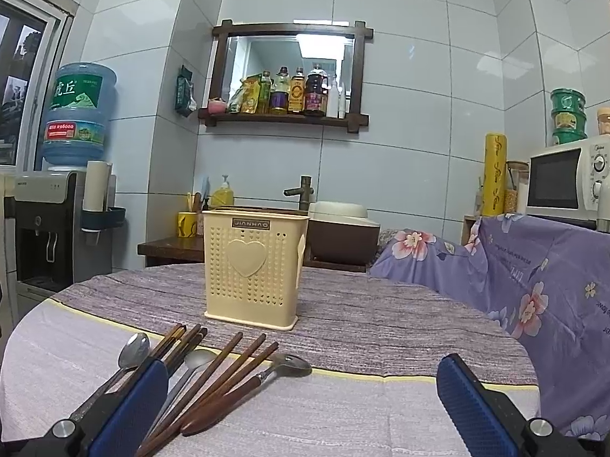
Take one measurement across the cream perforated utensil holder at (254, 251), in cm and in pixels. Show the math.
Actual size ≈ 13.4 cm
Opposite edges: (205, 264), (300, 273)
Size in pixels = sqrt((300 - 205)^2 + (273 - 264)^2) = 95 px
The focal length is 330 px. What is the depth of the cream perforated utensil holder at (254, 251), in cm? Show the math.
Distance = focal length * actual size / size in pixels = 330 * 13.4 / 95 = 46.5 cm
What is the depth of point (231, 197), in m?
1.44
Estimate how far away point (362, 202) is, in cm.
143.4
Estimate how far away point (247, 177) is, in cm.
146.0
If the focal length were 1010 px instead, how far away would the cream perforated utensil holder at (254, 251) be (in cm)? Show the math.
Distance = focal length * actual size / size in pixels = 1010 * 13.4 / 95 = 142.5 cm
